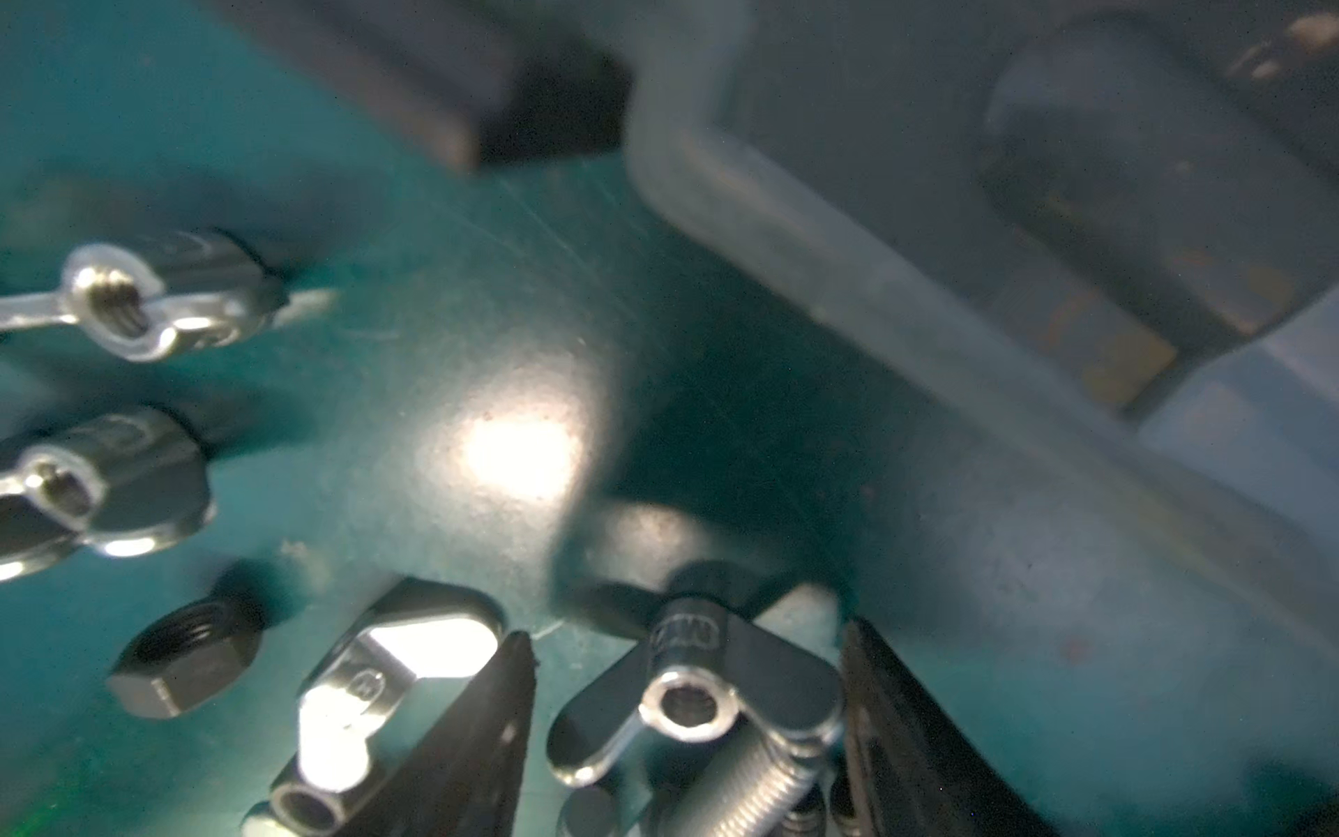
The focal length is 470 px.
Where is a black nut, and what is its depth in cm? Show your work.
Location: (183, 669)
Opposite edges: (162, 618), (209, 699)
Apparent size = sqrt((209 - 162)^2 + (699 - 618)^2) = 94 px
Physical size ≈ 1.9 cm
Distance = focal length * physical size / apparent size = 470 * 1.9 / 94 = 9.5 cm
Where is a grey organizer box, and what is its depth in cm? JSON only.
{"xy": [941, 305], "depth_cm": 7.3}
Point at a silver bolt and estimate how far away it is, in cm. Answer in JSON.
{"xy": [747, 797], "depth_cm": 9.3}
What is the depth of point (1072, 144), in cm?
6.3
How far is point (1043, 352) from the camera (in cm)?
7.3
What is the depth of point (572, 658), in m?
0.11
